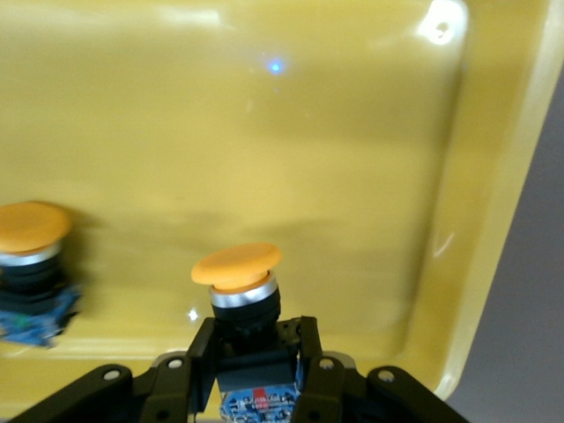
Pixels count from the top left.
Prompt: Does the yellow button at pixel x=238, y=269 appear deeper in the image than the point at x=76, y=316? Return a boolean.
Response: false

Prompt: Compared with the point at x=381, y=354, is the point at x=486, y=13 farther from the camera? Return a boolean.
Response: false

Prompt: Could you estimate how far the point at x=364, y=379 is from the camera? Measure in centimeters.
Response: Estimated at 11.4 cm.

Prompt: what's the real distance the point at x=107, y=301 to the yellow button at pixel x=238, y=269
Measure in centimeters.
Response: Just about 12.5 cm.

Prompt: What's the range from the camera to the point at x=14, y=193? Measure in centimeters.
Response: That's 18.4 cm.

Prompt: Looking at this photo, what's the depth of the point at x=159, y=318? Measure in centimeters.
Response: I'd say 22.3 cm.

Prompt: Distance from the point at x=76, y=316 to the point at x=14, y=193? Measure in centimeters.
Response: Roughly 8.9 cm.

